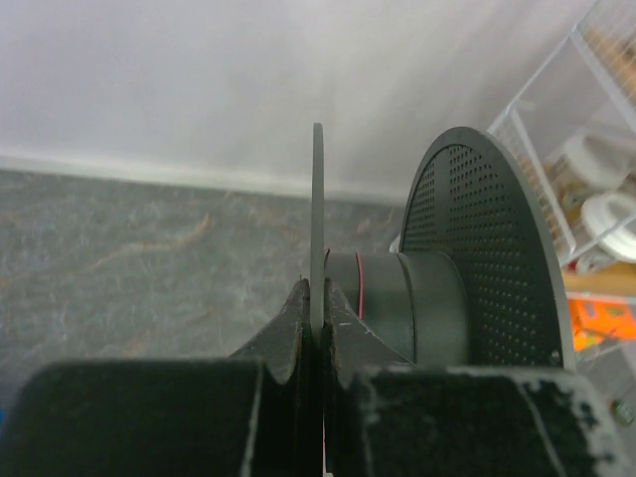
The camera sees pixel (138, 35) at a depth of forty-six centimetres.
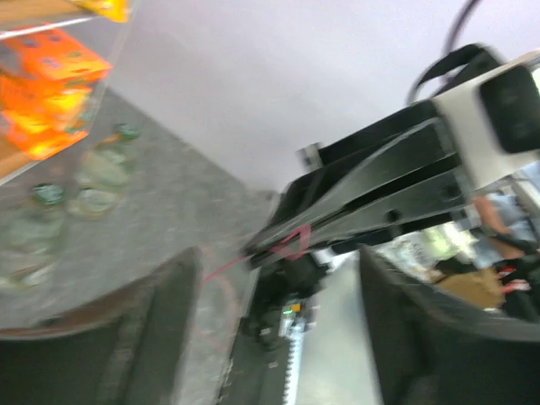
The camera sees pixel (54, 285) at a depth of forty-six centimetres.
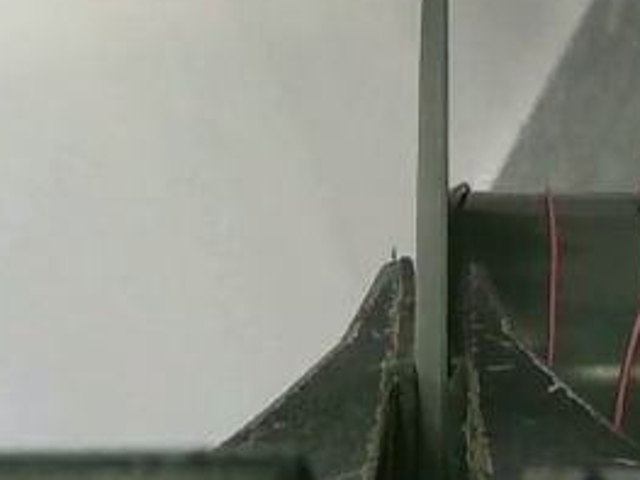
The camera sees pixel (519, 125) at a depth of sixty-eight centimetres.
